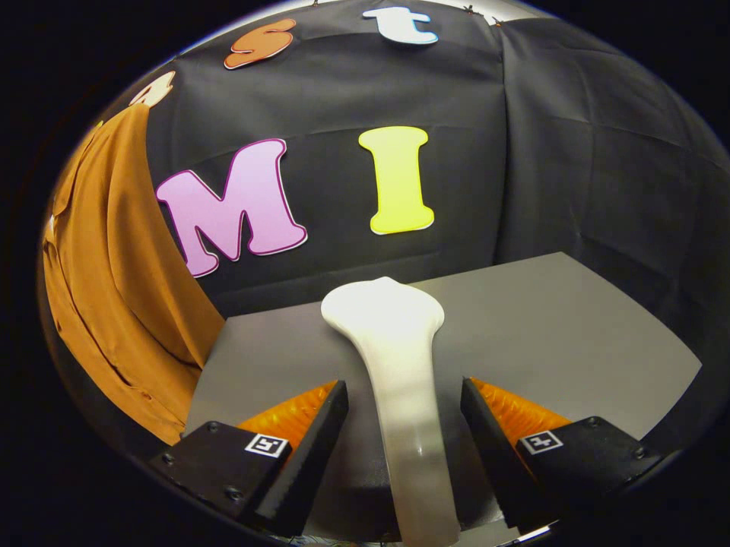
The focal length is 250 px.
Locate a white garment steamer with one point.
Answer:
(387, 319)

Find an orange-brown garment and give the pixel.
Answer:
(118,303)

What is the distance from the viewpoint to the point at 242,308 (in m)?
0.686

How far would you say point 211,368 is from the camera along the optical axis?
0.225 meters

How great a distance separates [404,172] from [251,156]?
402mm

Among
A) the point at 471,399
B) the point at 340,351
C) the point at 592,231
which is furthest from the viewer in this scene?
the point at 592,231

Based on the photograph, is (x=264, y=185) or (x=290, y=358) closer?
(x=290, y=358)

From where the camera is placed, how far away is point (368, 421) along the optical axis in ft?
0.501

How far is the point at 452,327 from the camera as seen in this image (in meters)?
0.225

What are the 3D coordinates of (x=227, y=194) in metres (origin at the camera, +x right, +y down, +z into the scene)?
(-0.353, -0.227, 0.528)

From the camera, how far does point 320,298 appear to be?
73.5 cm

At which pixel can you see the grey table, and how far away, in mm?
[558,327], 187 mm

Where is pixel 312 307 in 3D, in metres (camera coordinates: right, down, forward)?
(-0.066, 0.047, 0.302)

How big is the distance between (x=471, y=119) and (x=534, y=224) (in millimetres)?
444

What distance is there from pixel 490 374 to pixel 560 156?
2.510 ft

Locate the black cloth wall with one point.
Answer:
(596, 189)

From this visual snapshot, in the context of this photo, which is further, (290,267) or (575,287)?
(290,267)

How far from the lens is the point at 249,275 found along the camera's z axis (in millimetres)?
645

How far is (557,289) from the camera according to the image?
0.774ft

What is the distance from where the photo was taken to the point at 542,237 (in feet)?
2.175

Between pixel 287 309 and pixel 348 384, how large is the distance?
15.4 centimetres
